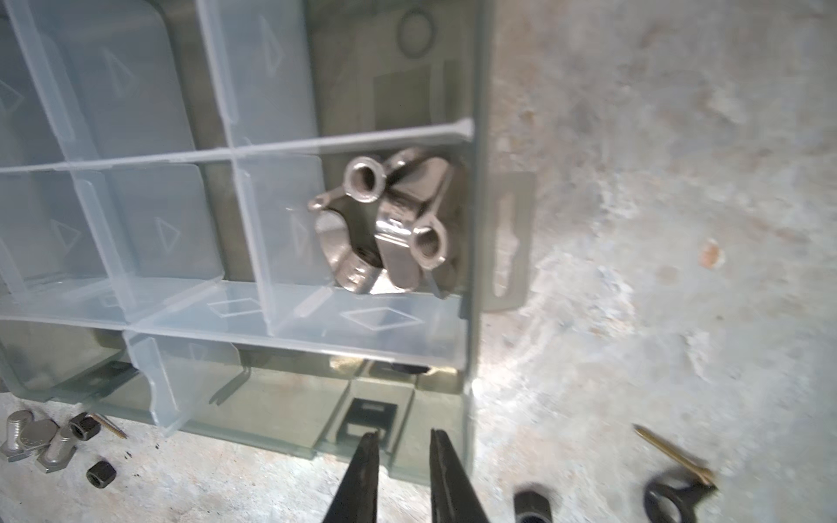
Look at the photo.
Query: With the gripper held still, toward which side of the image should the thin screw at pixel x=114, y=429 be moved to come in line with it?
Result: right
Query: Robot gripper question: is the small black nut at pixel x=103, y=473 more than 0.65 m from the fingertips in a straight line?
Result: no
